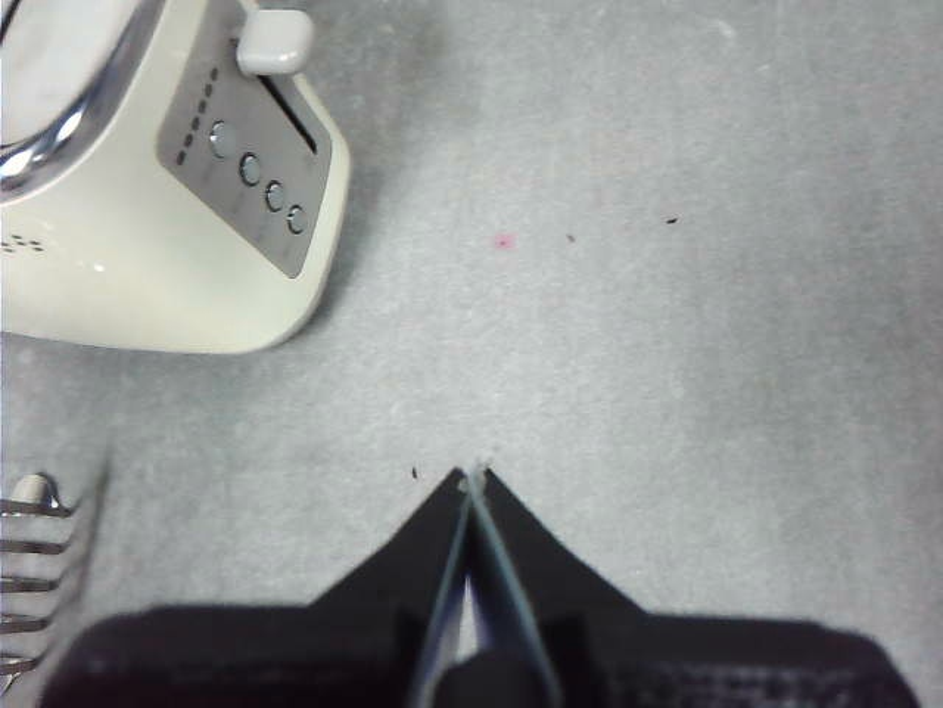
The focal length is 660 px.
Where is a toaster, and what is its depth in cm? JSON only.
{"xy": [162, 221], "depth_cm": 24.7}
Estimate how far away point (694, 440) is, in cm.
31.1
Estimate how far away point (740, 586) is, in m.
0.288
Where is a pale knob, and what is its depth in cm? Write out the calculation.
Position in the image: (274, 40)
Edge pixels: (239, 41), (311, 43)
Span in the image = √((311 - 239)² + (43 - 41)²) = 72 px
Actual span ≈ 2.9 cm
Distance from the camera = focal length · actual span / span in the image = 660 · 2.9 / 72 = 26.6 cm
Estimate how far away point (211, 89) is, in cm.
25.4
